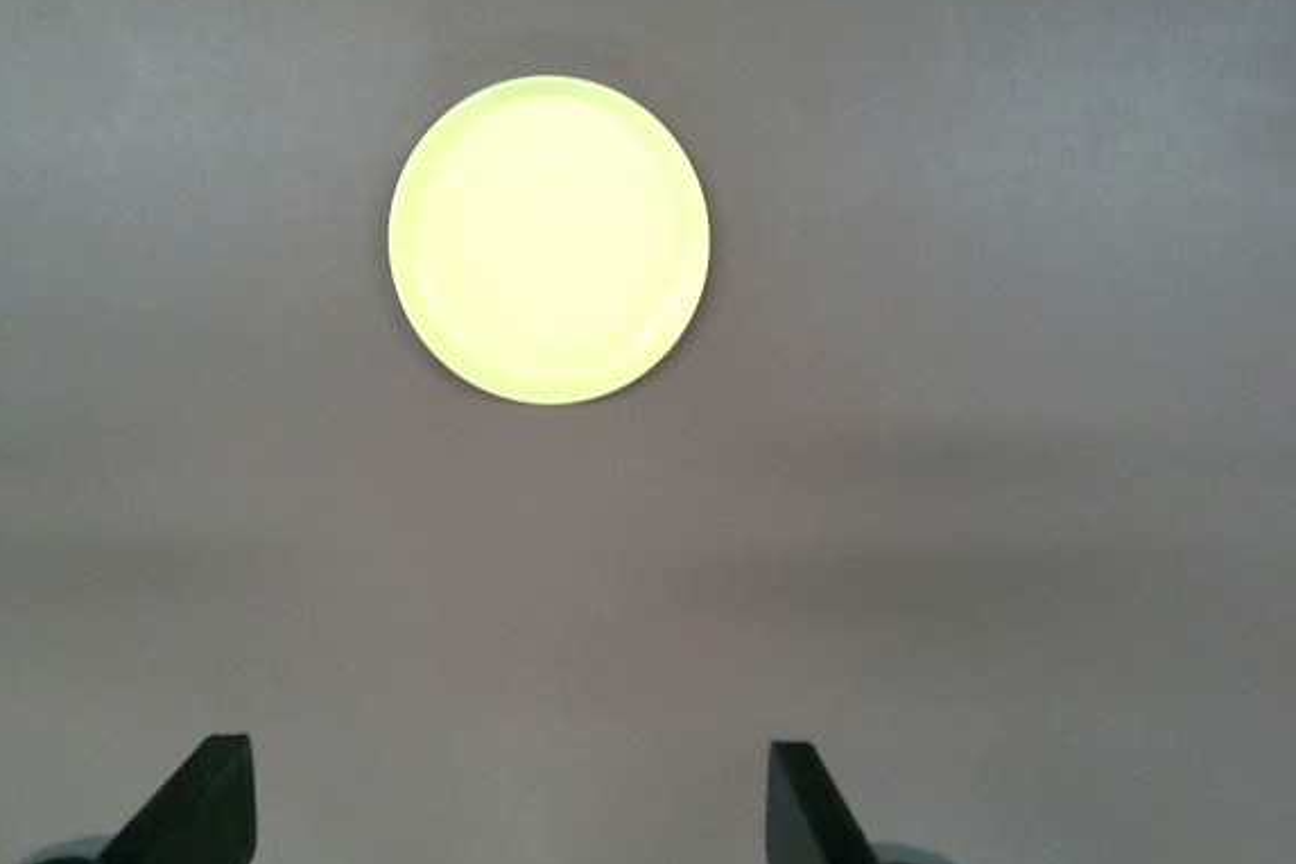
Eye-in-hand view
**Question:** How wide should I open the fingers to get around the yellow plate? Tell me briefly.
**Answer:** Around 183 millimetres across.

